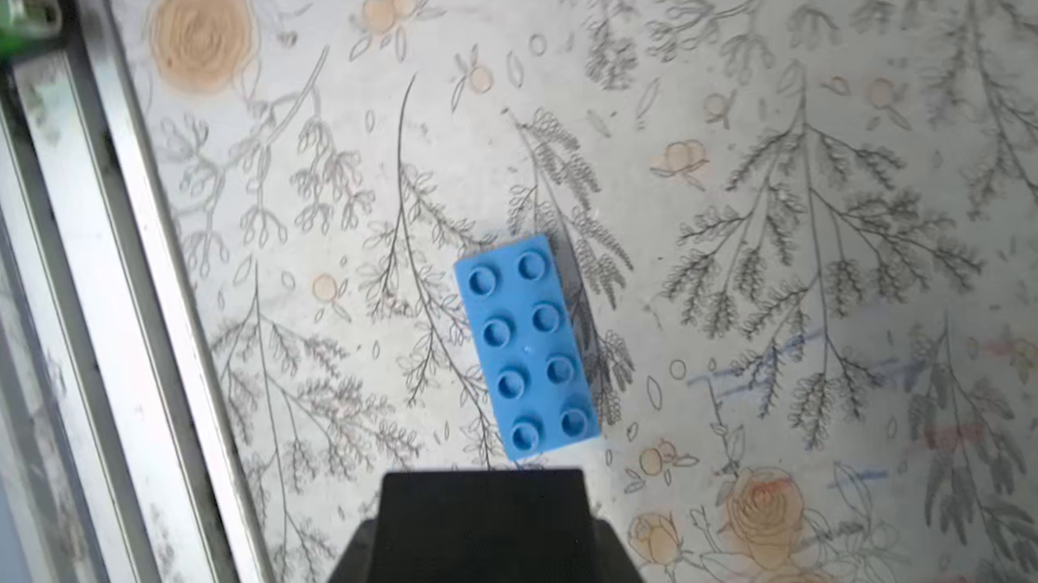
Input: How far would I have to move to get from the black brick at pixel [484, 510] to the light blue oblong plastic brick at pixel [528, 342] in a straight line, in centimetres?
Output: approximately 9.9 cm
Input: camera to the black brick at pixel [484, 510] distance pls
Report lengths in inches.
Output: approximately 3.1 in
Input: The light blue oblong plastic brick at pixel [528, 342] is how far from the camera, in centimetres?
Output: approximately 17.8 cm
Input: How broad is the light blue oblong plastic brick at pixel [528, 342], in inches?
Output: approximately 1.2 in
